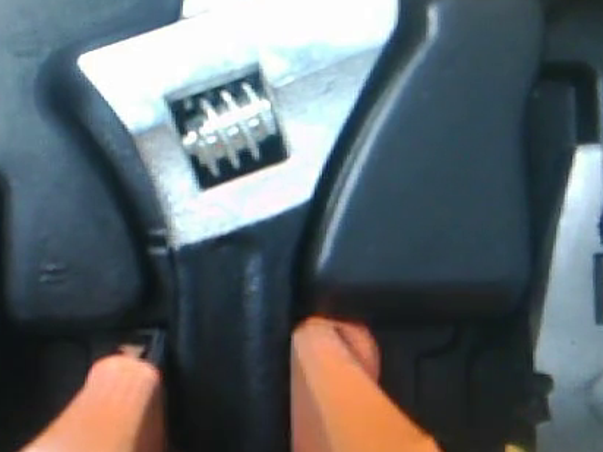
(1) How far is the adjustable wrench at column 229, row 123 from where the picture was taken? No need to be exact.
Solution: About 11 centimeters.
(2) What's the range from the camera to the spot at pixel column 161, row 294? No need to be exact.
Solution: About 11 centimeters.
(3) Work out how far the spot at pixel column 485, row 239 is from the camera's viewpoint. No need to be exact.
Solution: About 12 centimeters.
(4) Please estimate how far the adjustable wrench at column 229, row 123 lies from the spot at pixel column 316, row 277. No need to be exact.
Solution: About 3 centimeters.
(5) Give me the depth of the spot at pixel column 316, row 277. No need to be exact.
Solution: About 11 centimeters.
